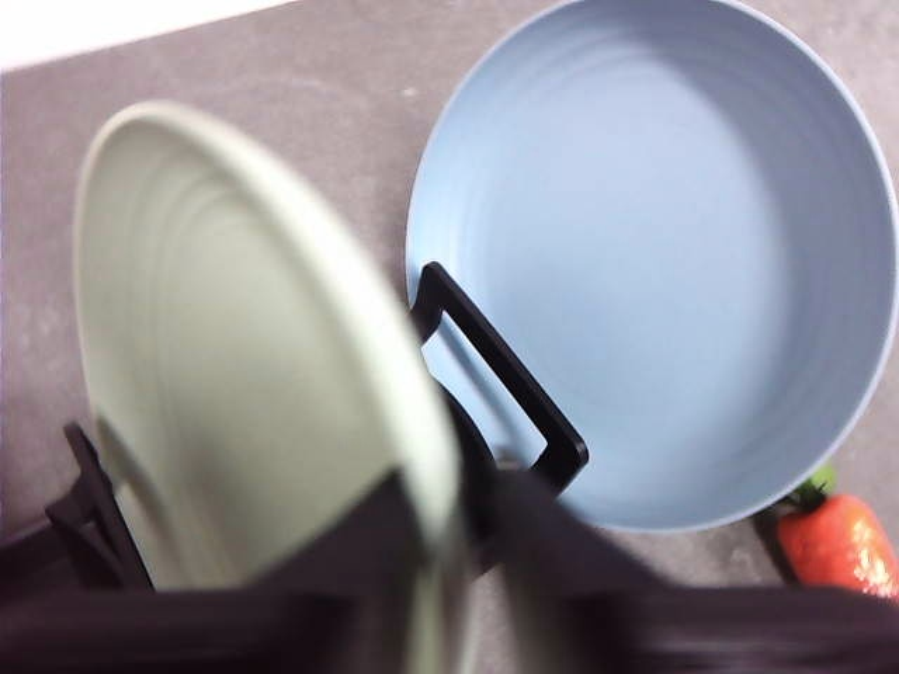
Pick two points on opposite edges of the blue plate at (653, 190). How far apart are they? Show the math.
Real size ≈ 18.7 cm
Edges: (510, 37), (826, 455)
Apparent size = √((826 - 510)² + (455 - 37)²) = 524 px
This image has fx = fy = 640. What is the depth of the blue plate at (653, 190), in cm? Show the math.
Depth = focal length × real size / apparent size = 640 × 18.7 / 524 = 22.8 cm
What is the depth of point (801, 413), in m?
0.208
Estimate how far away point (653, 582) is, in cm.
8.0
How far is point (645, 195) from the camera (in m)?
0.246
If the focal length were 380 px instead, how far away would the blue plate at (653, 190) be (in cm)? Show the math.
Depth = focal length × real size / apparent size = 380 × 18.7 / 524 = 13.6 cm
